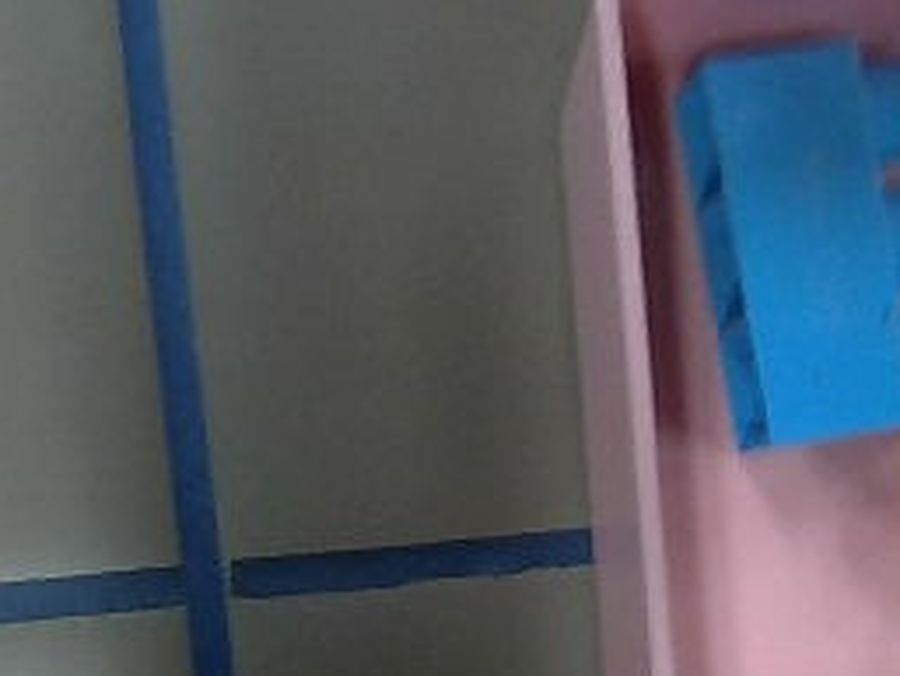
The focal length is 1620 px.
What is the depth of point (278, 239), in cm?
40.8
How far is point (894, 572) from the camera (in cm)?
42.0
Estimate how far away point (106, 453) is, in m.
0.407
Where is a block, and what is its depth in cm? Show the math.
Position in the image: (793, 134)
Edges: (794, 48), (866, 434)
Size in the image = √((866 − 794)² + (434 − 48)²) = 393 px
Actual size ≈ 9.2 cm
Depth = focal length × actual size / size in the image = 1620 × 9.2 / 393 = 37.9 cm
